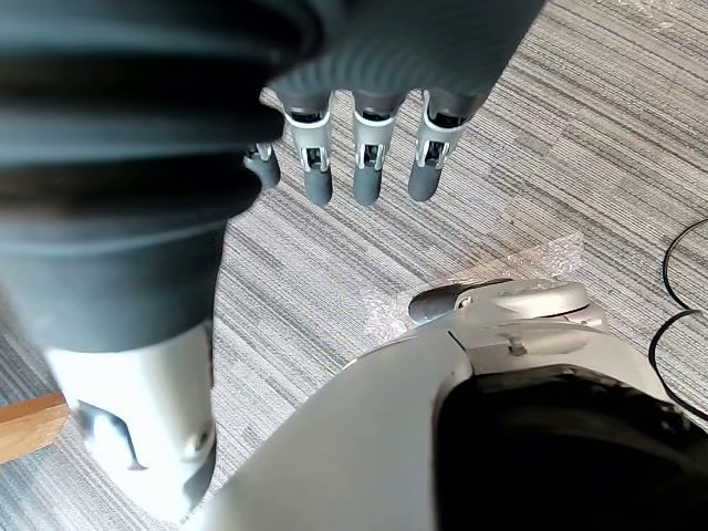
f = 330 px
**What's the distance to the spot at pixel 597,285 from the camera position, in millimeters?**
About 589mm.

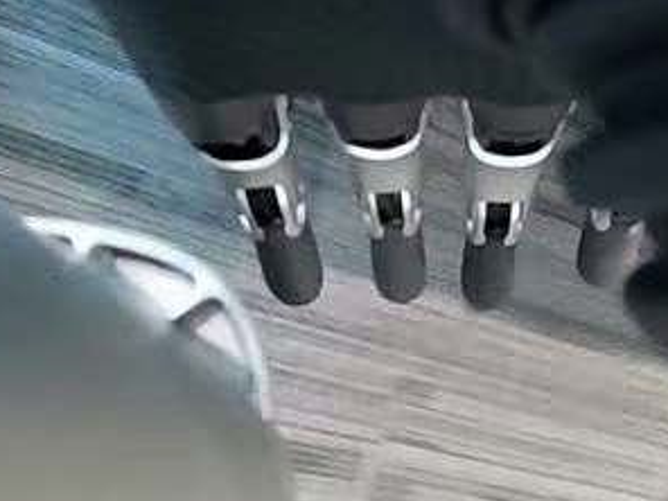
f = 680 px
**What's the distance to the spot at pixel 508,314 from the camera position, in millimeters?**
About 619mm.

